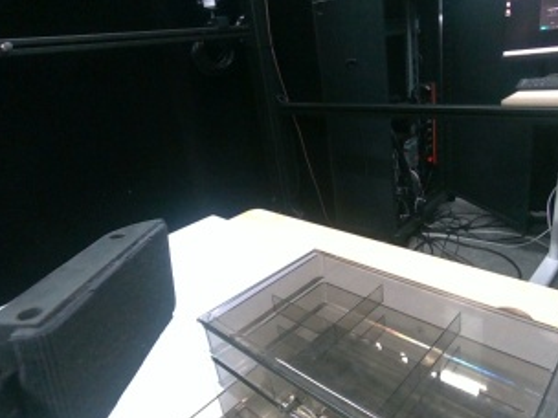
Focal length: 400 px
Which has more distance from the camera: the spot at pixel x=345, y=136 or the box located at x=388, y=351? the spot at pixel x=345, y=136
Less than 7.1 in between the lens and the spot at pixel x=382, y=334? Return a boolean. false
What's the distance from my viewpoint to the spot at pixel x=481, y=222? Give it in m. 2.106 m
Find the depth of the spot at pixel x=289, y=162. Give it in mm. 1773 mm
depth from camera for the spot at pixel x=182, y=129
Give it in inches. 60.4 in
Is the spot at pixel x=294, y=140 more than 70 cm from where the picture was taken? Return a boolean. true
